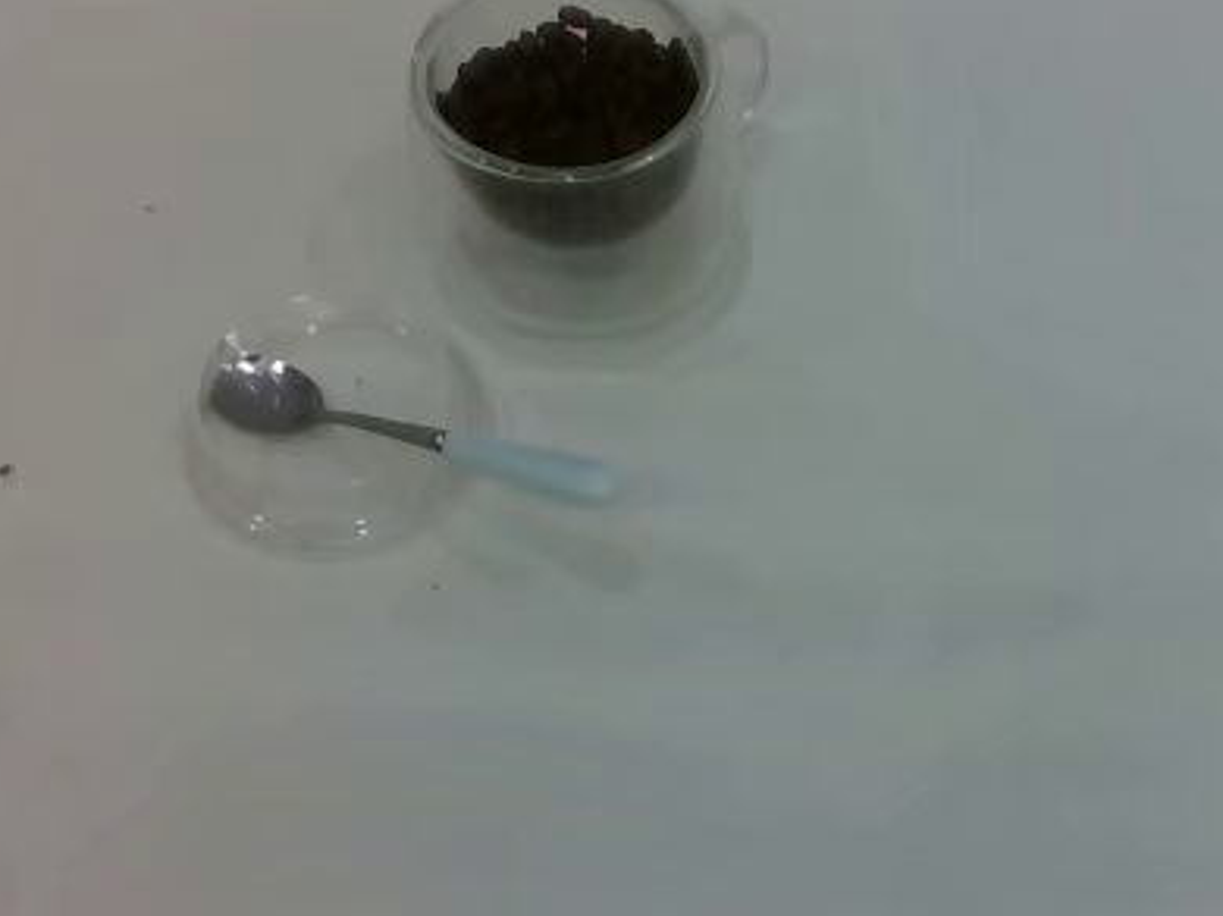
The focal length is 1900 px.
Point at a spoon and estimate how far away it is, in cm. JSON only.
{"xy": [258, 393], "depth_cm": 56.8}
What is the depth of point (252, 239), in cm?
60.7
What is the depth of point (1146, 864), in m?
0.50
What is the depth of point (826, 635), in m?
0.54
